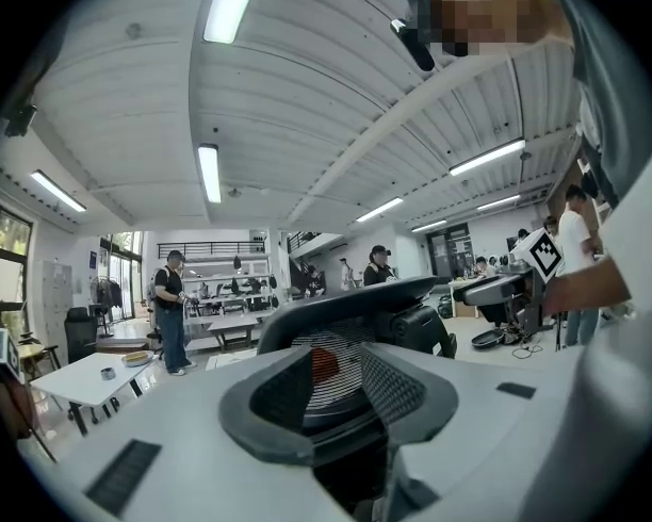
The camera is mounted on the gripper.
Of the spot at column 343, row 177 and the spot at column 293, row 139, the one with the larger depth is the spot at column 343, row 177.
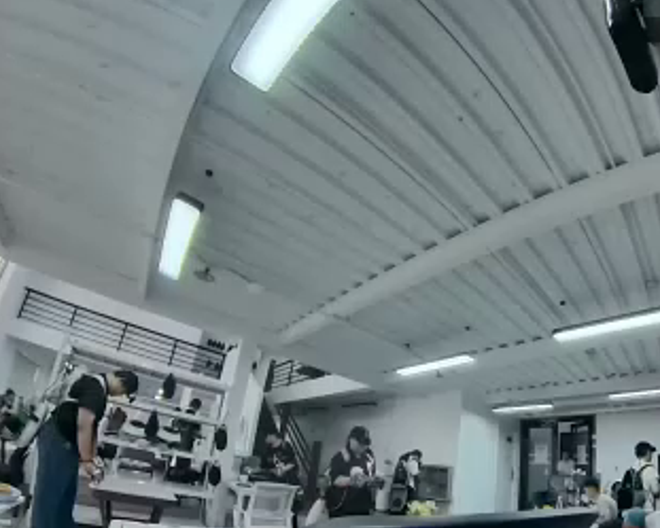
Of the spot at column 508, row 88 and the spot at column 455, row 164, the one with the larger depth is the spot at column 455, row 164.
